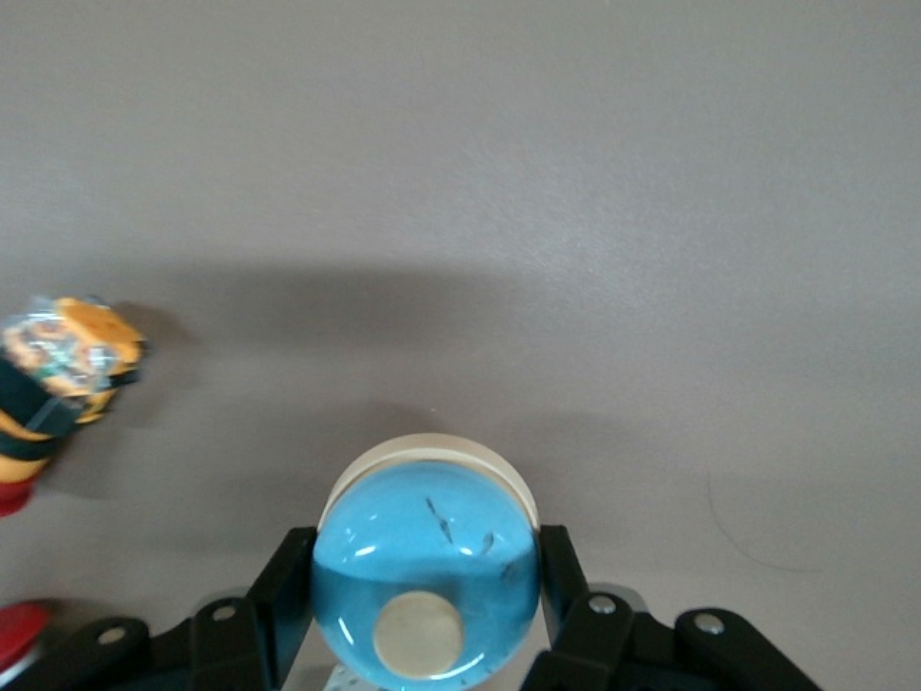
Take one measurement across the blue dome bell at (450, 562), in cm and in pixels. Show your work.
Actual size: about 5.4 cm
Opposite edges: (312, 562), (538, 562)
Apparent size = 538 - 312 = 226 px
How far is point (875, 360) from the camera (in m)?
0.215
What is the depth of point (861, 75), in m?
0.201
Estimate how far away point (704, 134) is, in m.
0.203
